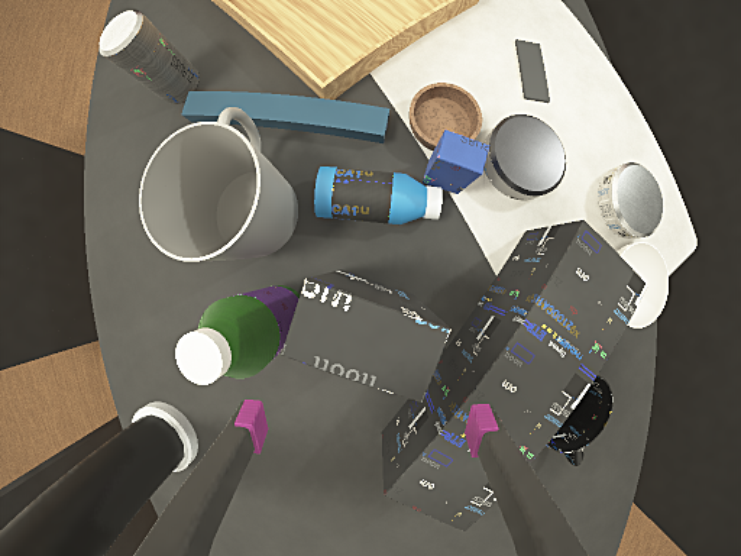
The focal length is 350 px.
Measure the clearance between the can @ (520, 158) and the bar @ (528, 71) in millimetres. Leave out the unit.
36
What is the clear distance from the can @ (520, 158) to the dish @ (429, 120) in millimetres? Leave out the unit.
11
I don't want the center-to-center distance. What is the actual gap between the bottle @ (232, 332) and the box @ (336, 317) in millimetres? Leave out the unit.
21
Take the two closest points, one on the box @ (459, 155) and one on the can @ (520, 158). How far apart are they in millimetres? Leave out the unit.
20
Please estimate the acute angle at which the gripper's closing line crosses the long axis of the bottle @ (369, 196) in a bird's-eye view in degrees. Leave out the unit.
5
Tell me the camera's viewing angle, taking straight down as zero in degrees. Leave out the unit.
3
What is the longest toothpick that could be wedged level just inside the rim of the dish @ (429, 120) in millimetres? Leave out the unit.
63
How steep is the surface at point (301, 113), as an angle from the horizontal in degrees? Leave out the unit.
0
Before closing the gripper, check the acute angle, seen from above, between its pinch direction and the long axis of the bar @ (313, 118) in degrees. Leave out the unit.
10
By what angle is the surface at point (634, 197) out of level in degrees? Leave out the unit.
0
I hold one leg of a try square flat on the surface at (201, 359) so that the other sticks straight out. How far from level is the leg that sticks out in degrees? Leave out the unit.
90
